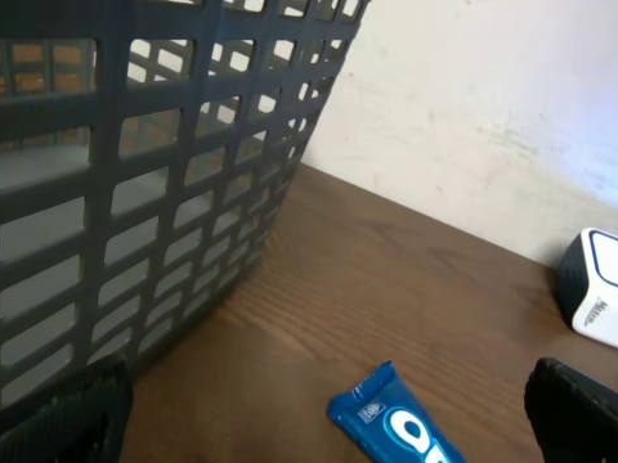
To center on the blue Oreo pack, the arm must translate right.
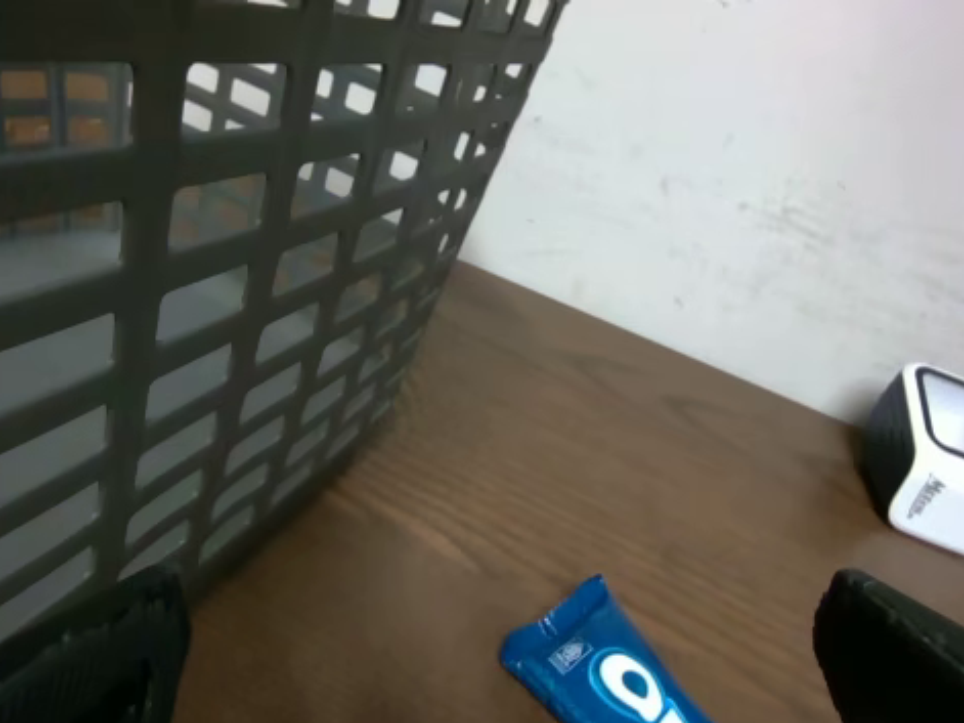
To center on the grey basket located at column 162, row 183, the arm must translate left.
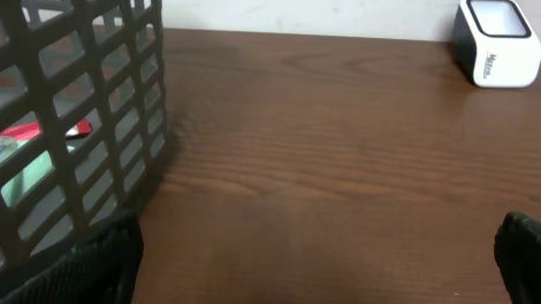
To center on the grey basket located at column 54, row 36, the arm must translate left.
